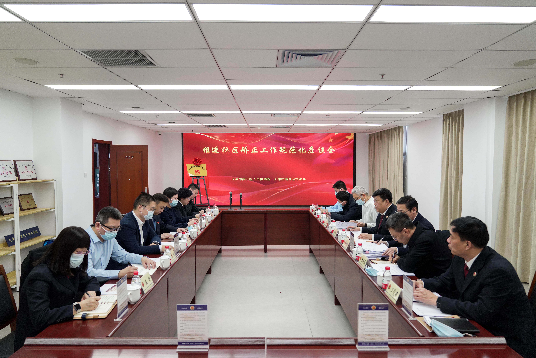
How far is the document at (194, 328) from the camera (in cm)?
173.9
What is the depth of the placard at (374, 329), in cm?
173.6
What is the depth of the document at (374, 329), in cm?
173.6
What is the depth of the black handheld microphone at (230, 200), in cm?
666.5
